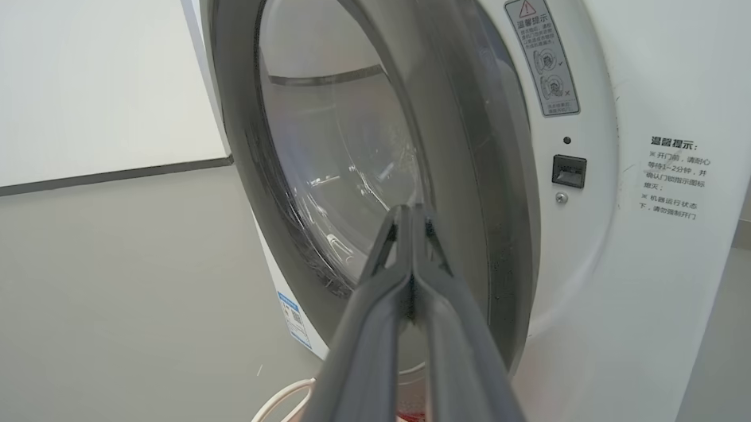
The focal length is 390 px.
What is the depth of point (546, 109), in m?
0.280
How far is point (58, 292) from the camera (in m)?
1.120
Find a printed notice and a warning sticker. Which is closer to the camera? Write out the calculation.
Printed notice: pixel (673, 168), depth ≈ 22.3 cm
Warning sticker: pixel (528, 13), depth ≈ 26.4 cm
Depths: 22.3 < 26.4
Closer: printed notice
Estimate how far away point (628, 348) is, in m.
0.285
